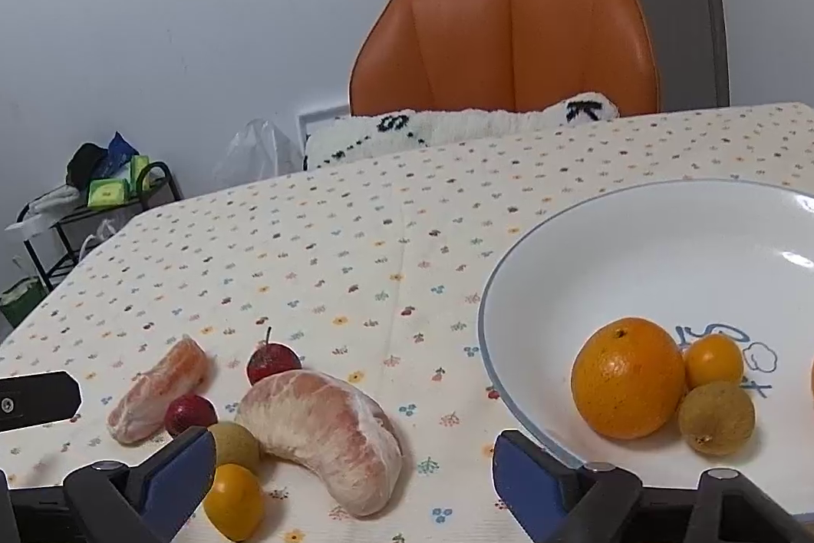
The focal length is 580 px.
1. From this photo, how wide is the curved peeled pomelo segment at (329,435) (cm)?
3.8 cm
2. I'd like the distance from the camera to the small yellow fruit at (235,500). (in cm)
19.4 cm
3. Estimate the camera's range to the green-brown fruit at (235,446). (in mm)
219 mm
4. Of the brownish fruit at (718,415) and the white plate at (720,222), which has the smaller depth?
the brownish fruit
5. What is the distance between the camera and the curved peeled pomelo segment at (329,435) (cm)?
21.7 cm
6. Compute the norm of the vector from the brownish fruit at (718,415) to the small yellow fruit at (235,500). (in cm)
16.8 cm
